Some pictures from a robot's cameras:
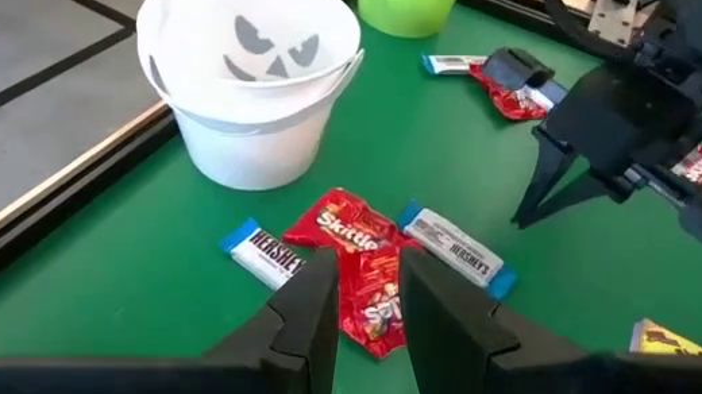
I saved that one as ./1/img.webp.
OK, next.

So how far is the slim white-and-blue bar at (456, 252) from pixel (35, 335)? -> approx 28.1 cm
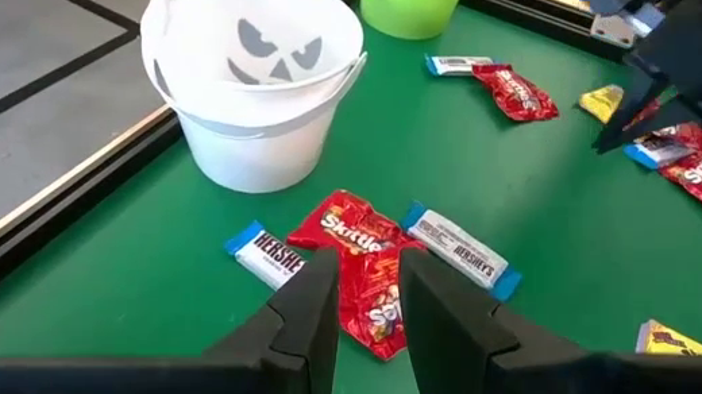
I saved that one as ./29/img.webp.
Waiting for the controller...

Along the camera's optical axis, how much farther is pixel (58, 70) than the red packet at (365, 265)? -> About 140.8 cm.
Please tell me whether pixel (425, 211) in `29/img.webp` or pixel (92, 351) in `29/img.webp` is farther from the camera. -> Probably pixel (425, 211) in `29/img.webp`.
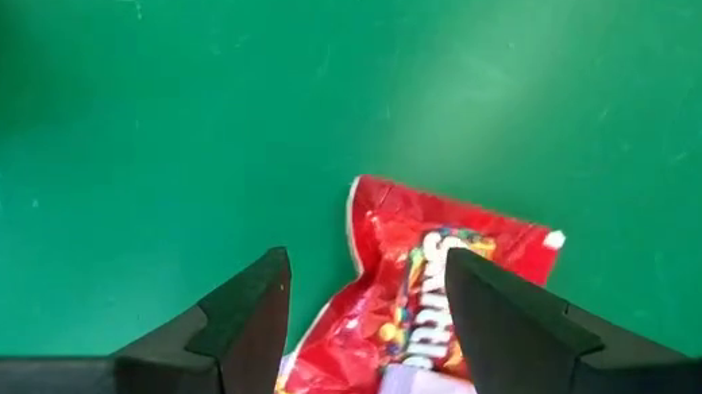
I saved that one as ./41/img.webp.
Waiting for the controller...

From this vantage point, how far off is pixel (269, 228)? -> Roughly 15.1 cm.
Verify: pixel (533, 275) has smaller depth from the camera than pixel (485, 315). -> no
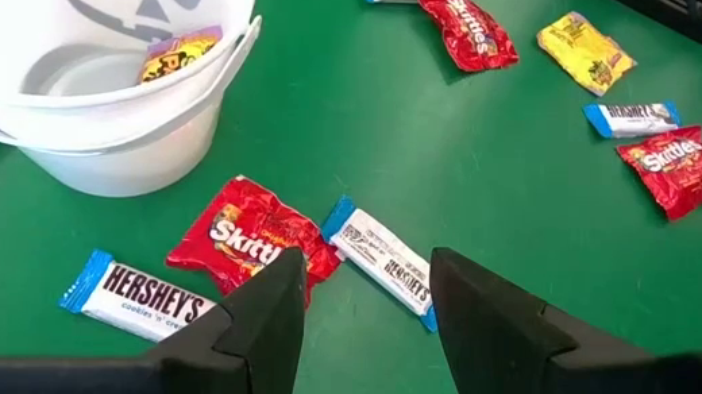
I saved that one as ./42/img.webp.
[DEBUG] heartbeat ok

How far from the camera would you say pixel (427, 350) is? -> It's 25.8 cm away.
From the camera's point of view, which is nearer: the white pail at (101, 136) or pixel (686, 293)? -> The white pail at (101, 136) is closer to the camera.
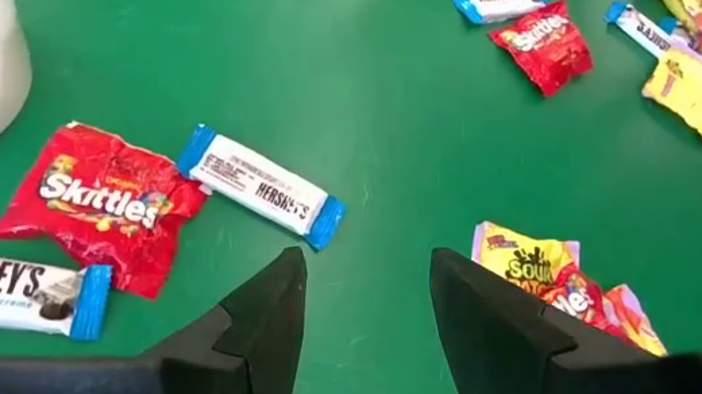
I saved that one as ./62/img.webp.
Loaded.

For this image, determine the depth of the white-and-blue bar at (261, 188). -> The depth is 24.0 cm.
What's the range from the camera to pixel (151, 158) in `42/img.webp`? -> Depth: 21.5 cm.
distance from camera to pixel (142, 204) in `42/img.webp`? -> It's roughly 25.2 cm from the lens.
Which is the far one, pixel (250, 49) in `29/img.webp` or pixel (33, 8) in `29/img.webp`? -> I'd go with pixel (33, 8) in `29/img.webp`.
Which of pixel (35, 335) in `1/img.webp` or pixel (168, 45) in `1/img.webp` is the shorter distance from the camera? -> Closer: pixel (35, 335) in `1/img.webp`
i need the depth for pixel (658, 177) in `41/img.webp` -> 16.3 cm or so.
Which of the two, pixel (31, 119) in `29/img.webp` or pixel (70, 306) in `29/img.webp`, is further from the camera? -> Pixel (31, 119) in `29/img.webp`, by depth.
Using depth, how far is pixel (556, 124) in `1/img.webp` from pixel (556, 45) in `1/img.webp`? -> roughly 35.8 cm
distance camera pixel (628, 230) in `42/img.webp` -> Roughly 33.3 cm from the viewpoint.
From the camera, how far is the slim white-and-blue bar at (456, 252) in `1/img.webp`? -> 32.7 cm or so.
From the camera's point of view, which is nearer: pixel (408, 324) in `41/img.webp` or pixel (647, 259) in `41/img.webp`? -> Closer: pixel (408, 324) in `41/img.webp`
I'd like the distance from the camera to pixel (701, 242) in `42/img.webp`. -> Its depth is about 34.4 cm.
